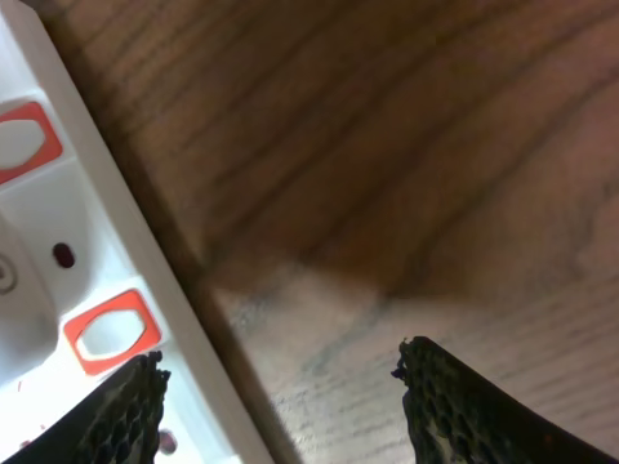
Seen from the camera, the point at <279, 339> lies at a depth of 12 centimeters.
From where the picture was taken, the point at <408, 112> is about 11 centimeters away.
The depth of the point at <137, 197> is 12 centimeters.
